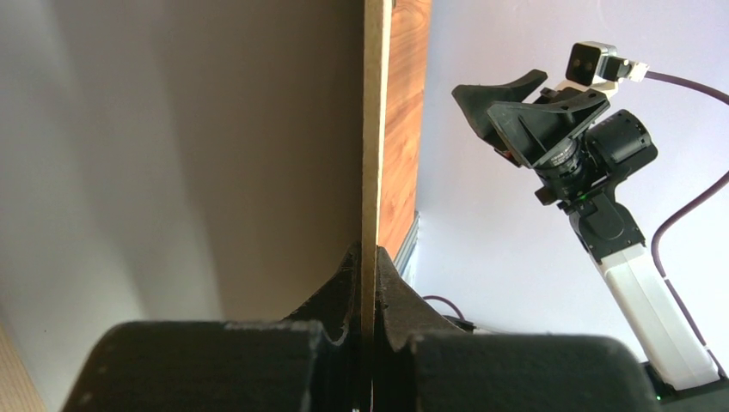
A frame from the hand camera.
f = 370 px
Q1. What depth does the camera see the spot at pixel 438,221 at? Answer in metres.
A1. 0.810

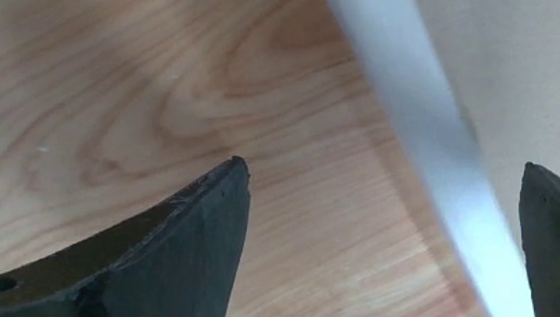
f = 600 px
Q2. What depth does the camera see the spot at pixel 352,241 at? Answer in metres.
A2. 0.180

